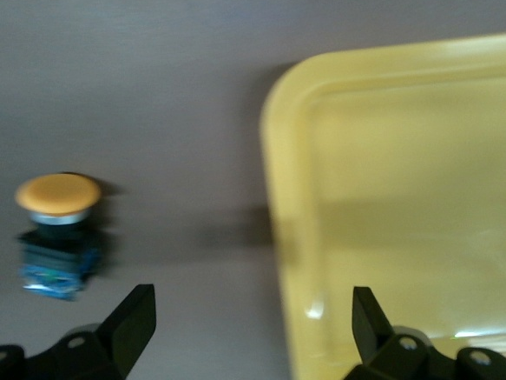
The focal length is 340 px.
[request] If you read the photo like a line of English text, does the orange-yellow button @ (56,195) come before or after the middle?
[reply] before
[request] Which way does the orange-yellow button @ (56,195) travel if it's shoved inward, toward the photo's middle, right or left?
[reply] right
